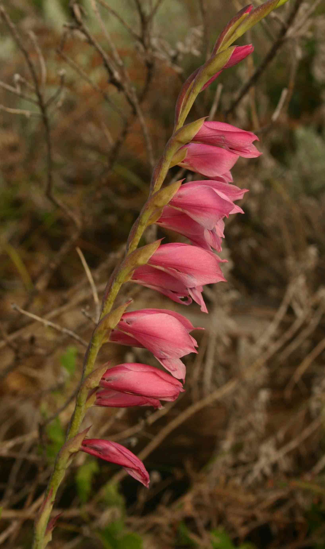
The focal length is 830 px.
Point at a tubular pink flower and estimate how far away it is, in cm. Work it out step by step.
Location: (181, 272)
Edge pixels: (133, 272), (221, 272)
Apparent size = 221 - 133 = 88 px
Physical size ~ 3.1 cm
Distance = focal length * physical size / apparent size = 830 * 3.1 / 88 = 29.2 cm
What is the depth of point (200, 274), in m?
0.286
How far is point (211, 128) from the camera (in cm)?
28.1
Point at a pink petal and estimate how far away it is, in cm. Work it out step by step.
Location: (141, 381)
Edge pixels: (104, 374), (183, 388)
Apparent size = sqrt((183 - 104)**2 + (388 - 374)**2) = 80 px
Physical size ~ 2.8 cm
Distance = focal length * physical size / apparent size = 830 * 2.8 / 80 = 29.1 cm
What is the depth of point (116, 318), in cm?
28.0
